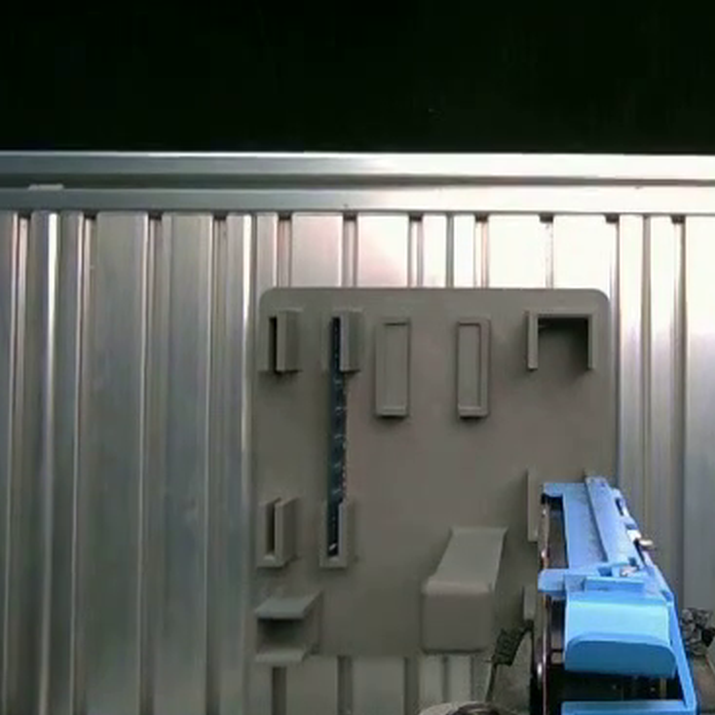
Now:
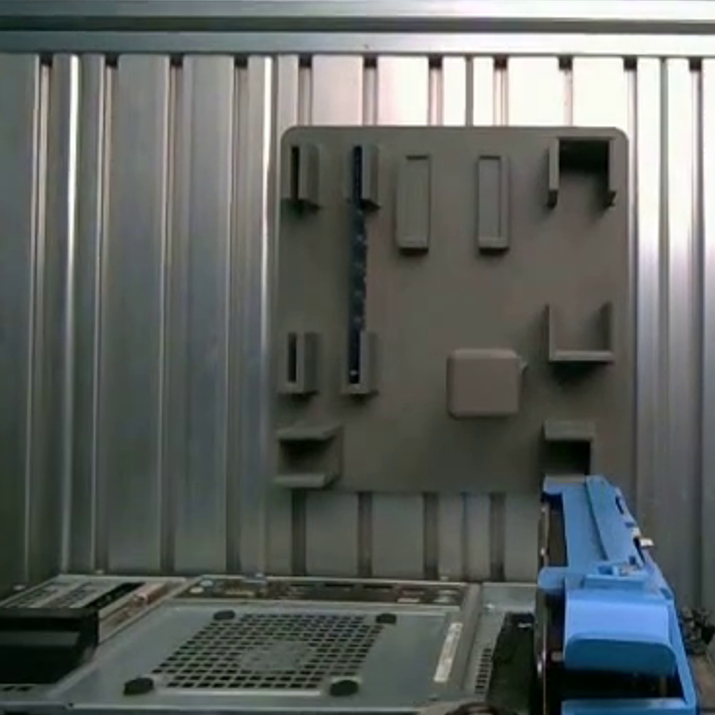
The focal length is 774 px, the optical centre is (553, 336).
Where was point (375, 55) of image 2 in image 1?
[354, 213]
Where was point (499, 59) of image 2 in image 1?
[480, 216]
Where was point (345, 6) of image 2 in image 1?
[325, 162]
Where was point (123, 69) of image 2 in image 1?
[102, 225]
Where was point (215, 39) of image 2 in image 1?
[194, 197]
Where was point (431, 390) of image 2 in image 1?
[412, 553]
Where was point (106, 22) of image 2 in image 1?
[84, 179]
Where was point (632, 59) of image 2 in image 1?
[614, 216]
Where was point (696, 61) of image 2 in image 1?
[679, 217]
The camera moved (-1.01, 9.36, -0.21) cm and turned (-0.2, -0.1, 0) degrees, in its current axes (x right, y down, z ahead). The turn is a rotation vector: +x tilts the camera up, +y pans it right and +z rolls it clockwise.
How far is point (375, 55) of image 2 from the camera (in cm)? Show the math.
Match in image 1: (354, 213)
Lens distortion: small
Without the rotation = (354, 213) rotated by (0.2, 0.1, 0) degrees = (355, 210)
Parallax in y = 210 - 55 = 155 px
Pixels from centre = 210 - 336 = -126 px
Depth = (focal length × move down - pixels from centre × move ahead) / parallax = (774 × 9.36 - (-126) × (-0.21)) / 155 = (7244.64 - 26.46) / 155 = 7218.18 / 155 = 46.6 cm
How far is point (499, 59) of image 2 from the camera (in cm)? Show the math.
Match in image 1: (480, 216)
Lens distortion: small
Without the rotation = (480, 216) rotated by (0.2, 0.1, 0) degrees = (481, 213)
Parallax in y = 213 - 59 = 154 px
Pixels from centre = 213 - 336 = -123 px
Depth = (focal length × move down - pixels from centre × move ahead) / parallax = (774 × 9.36 - (-123) × (-0.21)) / 154 = (7244.64 - 25.83) / 154 = 7218.81 / 154 = 46.9 cm
